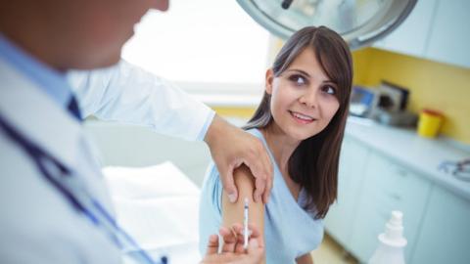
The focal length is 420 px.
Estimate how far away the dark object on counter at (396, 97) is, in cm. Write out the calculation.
Edges: (378, 88), (408, 99)
Physical size ~ 24.2 cm
Apparent size = sqrt((408 - 378)**2 + (99 - 88)**2) = 32 px
Distance = focal length * physical size / apparent size = 420 * 24.2 / 32 = 317.6 cm
